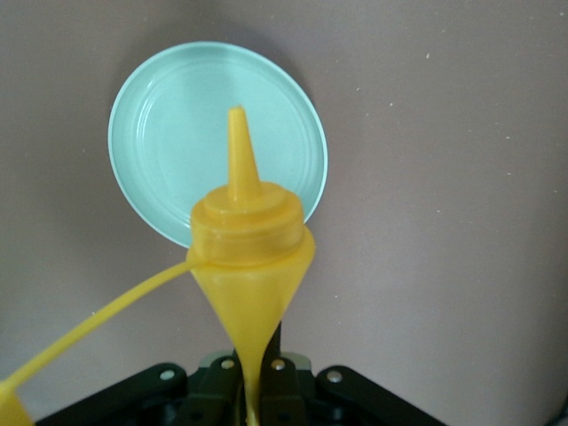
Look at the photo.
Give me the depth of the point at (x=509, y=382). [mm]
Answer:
about 459 mm
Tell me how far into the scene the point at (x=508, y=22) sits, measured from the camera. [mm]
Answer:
about 271 mm
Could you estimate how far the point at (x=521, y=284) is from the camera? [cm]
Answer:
about 38.5 cm
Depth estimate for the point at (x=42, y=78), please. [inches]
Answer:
about 12.2 in
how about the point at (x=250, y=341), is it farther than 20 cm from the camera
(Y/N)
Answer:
N
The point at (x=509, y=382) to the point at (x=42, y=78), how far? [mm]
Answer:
about 648 mm
